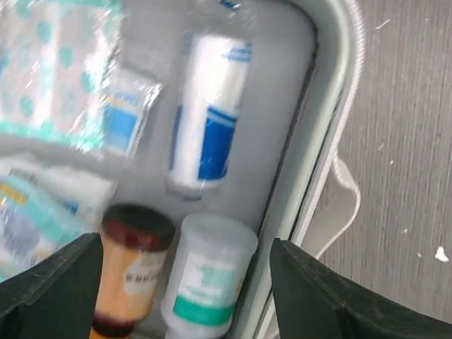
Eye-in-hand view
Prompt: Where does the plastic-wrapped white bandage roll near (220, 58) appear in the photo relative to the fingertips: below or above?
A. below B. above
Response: B.

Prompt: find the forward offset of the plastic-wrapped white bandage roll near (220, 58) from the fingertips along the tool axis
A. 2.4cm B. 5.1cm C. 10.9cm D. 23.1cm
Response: C.

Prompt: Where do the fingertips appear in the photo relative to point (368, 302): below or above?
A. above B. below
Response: A.

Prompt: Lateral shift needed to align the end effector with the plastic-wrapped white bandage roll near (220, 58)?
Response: 1.7cm to the right

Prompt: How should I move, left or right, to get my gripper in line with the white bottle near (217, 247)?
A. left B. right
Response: B.

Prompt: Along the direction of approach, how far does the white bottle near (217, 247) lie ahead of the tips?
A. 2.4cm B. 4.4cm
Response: B.

